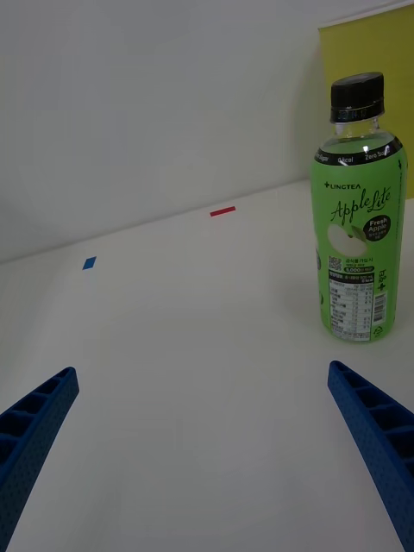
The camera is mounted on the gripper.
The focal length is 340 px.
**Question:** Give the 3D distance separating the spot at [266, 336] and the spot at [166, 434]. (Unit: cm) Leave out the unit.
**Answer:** 13.2

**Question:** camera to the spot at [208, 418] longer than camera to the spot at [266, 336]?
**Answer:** no

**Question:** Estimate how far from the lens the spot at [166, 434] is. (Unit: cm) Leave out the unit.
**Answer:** 27.7

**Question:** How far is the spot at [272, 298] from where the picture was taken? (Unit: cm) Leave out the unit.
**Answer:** 38.5

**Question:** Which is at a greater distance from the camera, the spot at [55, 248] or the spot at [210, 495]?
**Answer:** spot at [55, 248]

